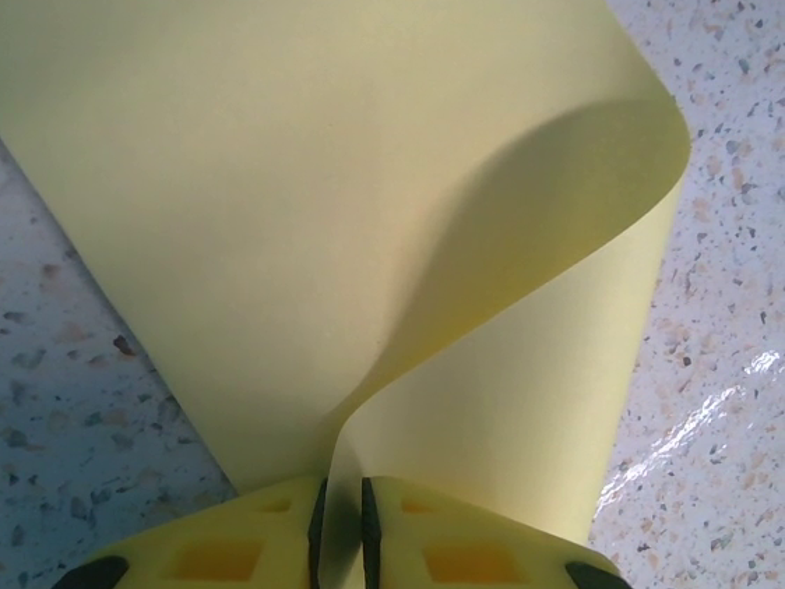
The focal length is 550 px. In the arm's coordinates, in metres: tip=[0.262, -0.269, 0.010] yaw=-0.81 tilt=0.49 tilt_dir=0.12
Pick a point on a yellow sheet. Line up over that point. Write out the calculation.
Yellow sheet: pixel (368, 198)
Spot straight below the gripper: (345, 501)
Gap right in the picture ≈ 0.004 m
Gap up in the picture ≈ 0.051 m
Picture right, in the arm's axes = (cos(yaw), sin(yaw)) = (cos(-0.81), sin(-0.81)) = (0.689, -0.724)
Picture up, in the arm's axes = (-sin(yaw), cos(yaw)) = (0.724, 0.689)
Move = gap right × picture right + gap up × picture up = 0.004 × (0.689, -0.724) + 0.051 × (0.724, 0.689) = (0.040, 0.032) m
New position = tip + move = (0.262, -0.269) + (0.040, 0.032) = (0.302, -0.237) m
Length of the move = √(0.040² + 0.032²) = 0.051 m
Lined up to begin with (within 0.02 m)? 0.051 ≥ 0.02, so no
